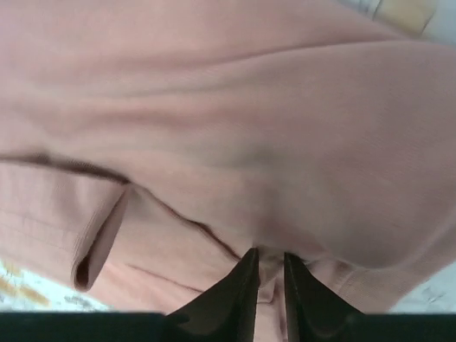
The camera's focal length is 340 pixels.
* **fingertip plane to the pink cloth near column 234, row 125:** 10 mm
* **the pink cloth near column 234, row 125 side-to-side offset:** left: 11 mm
